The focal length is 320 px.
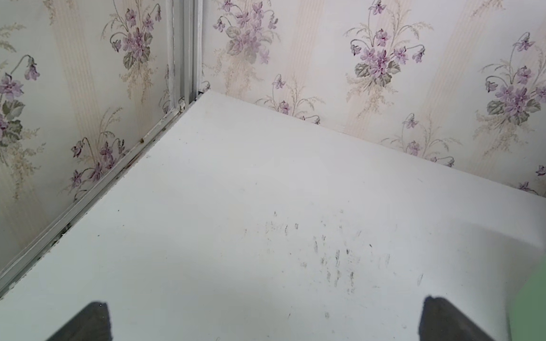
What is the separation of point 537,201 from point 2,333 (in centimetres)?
66.5

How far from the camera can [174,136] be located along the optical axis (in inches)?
18.61

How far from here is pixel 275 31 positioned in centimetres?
52.7

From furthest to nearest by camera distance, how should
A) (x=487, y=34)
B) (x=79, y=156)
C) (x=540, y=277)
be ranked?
(x=487, y=34), (x=79, y=156), (x=540, y=277)

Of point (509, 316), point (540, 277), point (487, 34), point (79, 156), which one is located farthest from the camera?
point (487, 34)

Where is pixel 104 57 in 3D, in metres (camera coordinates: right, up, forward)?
(-0.217, 0.137, 0.396)

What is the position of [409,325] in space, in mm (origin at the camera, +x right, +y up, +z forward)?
(133, -139, 330)

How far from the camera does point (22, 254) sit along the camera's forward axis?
36.7 centimetres

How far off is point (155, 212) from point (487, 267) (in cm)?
39.5

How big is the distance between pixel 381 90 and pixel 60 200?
0.49 meters

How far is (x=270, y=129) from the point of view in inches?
20.66

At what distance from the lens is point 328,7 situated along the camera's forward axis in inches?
19.31

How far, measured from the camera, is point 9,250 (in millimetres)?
353

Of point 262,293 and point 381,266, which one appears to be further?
point 381,266

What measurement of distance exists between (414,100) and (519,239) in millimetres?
231

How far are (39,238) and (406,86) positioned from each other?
55.1cm

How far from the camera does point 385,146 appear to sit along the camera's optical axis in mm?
565

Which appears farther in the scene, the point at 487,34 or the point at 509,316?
the point at 487,34

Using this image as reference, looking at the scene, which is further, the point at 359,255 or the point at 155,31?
the point at 155,31

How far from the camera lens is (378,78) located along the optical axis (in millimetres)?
521

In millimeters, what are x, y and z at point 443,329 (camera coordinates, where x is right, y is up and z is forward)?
(45, -39, 90)

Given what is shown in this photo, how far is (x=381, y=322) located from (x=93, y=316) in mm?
299

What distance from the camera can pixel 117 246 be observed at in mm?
339
